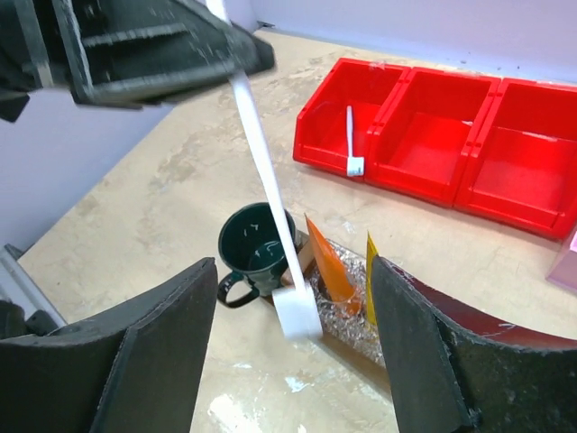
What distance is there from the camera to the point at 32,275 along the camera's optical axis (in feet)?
1.983

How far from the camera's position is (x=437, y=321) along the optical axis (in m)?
0.081

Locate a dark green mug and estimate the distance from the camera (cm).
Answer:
(237, 274), 38.1 cm

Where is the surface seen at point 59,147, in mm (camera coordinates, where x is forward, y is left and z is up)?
(640, 432, 136)

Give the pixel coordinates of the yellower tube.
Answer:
(370, 275)

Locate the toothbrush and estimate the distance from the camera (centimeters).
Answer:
(273, 193), 18.5 centimeters

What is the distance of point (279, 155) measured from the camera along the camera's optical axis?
1.966 ft

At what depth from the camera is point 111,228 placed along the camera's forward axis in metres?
0.614

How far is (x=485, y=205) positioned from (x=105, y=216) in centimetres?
60.6

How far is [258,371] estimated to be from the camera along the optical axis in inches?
16.62

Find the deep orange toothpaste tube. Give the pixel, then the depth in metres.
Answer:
(330, 268), 0.294 metres

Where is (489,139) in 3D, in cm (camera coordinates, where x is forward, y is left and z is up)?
(45.6, -25.2, 10.7)

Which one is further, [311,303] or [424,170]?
[424,170]

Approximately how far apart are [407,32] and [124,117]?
571 mm

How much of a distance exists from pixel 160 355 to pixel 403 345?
0.067 m

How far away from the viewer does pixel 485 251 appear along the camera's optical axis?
16.80 inches

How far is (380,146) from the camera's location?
18.61 inches

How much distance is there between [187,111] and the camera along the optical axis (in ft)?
2.421

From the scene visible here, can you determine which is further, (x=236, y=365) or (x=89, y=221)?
(x=89, y=221)

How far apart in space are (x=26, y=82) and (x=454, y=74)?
0.485m
